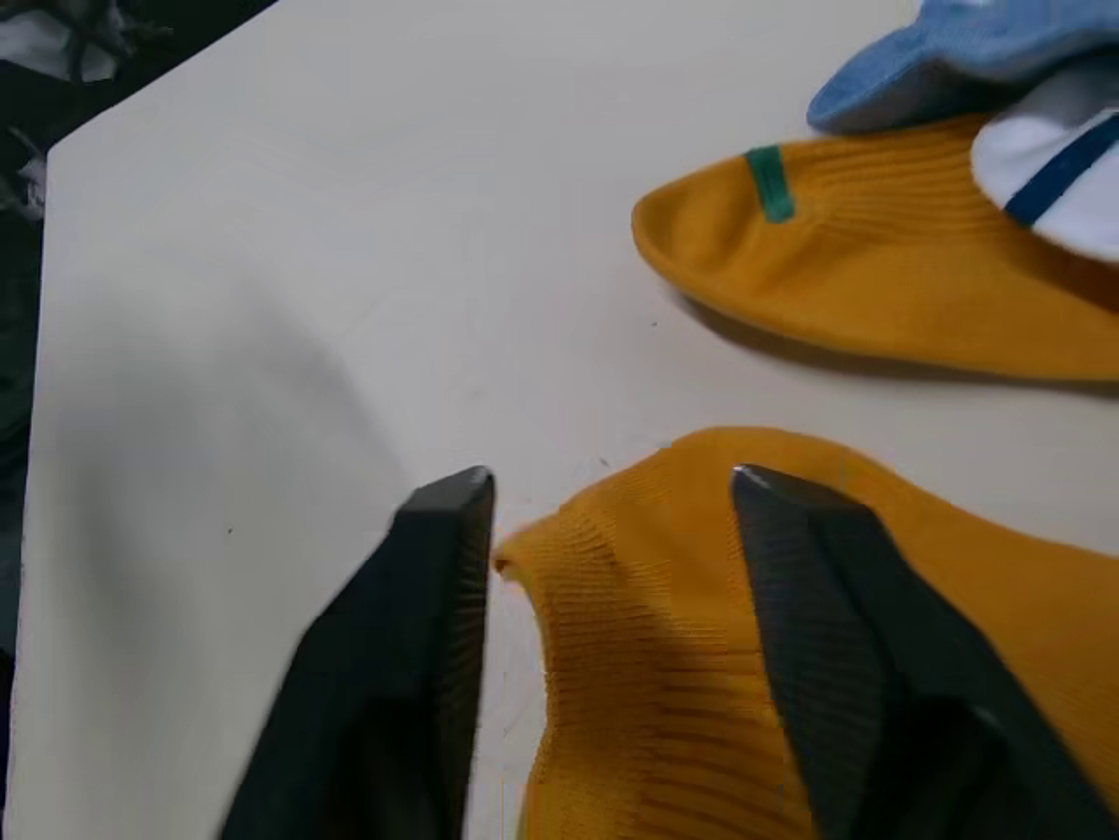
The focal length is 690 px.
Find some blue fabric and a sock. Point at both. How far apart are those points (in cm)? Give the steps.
Blue fabric: pixel (969, 51), depth ≈ 16.3 cm
Sock: pixel (864, 245), depth ≈ 16.8 cm
Offset across the image ≈ 5.2 cm
Depth offset = 16.8 − 16.3 = 0.5 cm
Total distance = √(offset across the image² + depth offset²) = √(5.2² + 0.5²) = 5.2 cm
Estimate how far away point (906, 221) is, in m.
0.17
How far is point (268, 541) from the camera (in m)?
0.18
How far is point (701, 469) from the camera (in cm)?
14.4
